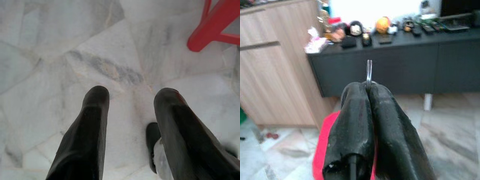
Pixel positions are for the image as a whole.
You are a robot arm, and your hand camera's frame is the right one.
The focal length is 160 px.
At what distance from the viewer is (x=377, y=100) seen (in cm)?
7.3

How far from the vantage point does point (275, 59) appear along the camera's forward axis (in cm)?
86.0

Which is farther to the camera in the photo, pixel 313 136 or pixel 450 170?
pixel 313 136

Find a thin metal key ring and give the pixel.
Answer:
[369,73]

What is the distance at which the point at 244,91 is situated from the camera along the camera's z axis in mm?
1052

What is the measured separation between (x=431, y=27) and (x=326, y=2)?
0.764 m

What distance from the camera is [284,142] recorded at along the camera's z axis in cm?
114.9

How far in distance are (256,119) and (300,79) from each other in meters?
0.601

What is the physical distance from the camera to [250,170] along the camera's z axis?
100.2 centimetres

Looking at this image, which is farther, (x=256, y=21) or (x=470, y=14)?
(x=470, y=14)

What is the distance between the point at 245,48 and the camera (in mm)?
856

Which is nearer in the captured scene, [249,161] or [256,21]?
[256,21]

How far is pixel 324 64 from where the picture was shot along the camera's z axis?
1.019 meters

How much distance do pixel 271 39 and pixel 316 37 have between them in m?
0.297

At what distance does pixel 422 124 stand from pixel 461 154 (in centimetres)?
27.0

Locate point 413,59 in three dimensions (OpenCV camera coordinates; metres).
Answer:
(0.302, -0.175, 0.910)

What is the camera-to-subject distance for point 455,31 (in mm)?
895

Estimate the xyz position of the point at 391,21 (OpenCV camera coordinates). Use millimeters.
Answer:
(238, -515, 1184)
